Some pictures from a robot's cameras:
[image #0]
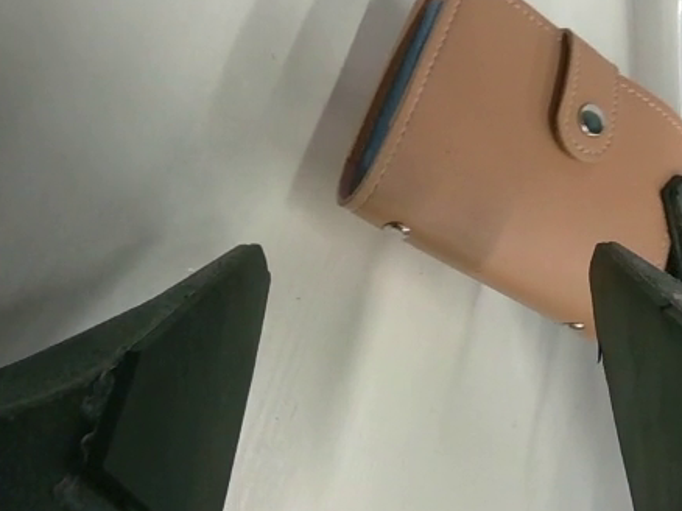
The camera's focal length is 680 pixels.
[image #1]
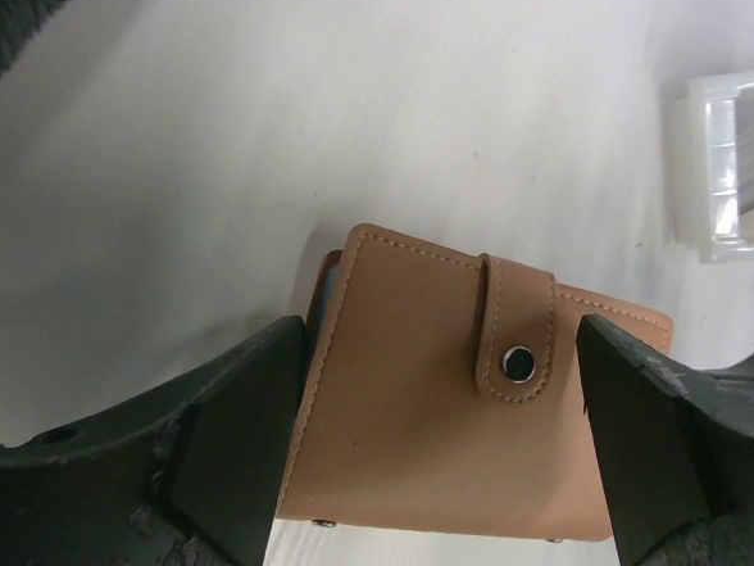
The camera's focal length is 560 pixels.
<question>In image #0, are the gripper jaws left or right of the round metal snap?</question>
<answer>Left</answer>
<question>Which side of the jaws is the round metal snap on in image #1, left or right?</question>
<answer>Right</answer>
